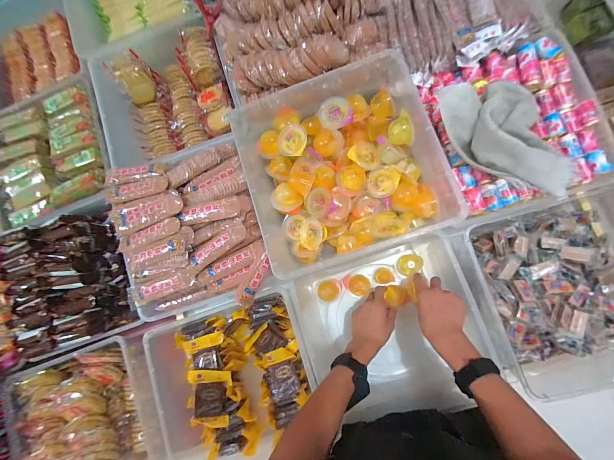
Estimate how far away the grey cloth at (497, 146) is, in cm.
44.6
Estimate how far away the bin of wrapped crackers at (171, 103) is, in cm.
60.9
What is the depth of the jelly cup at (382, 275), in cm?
62.1
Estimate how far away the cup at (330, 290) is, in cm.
62.6
